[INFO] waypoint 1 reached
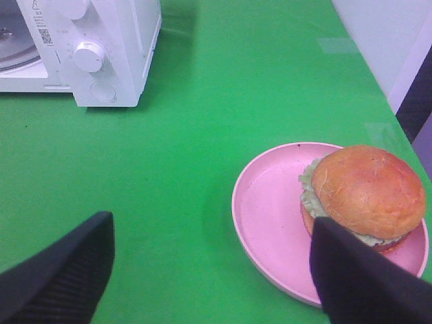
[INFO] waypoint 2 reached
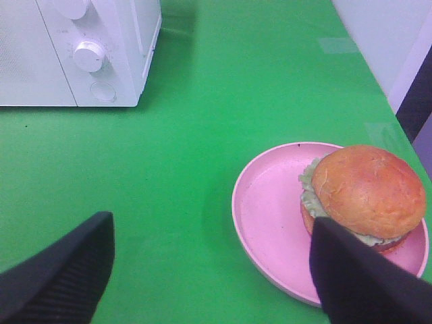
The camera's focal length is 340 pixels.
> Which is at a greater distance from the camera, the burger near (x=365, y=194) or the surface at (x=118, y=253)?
the surface at (x=118, y=253)
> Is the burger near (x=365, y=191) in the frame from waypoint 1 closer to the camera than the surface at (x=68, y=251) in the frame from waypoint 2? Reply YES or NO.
NO
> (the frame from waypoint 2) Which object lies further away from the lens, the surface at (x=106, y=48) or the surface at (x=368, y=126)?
the surface at (x=368, y=126)
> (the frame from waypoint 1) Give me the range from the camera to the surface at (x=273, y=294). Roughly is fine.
~35 cm
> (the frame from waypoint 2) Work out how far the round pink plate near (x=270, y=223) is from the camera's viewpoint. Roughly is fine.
~40 cm
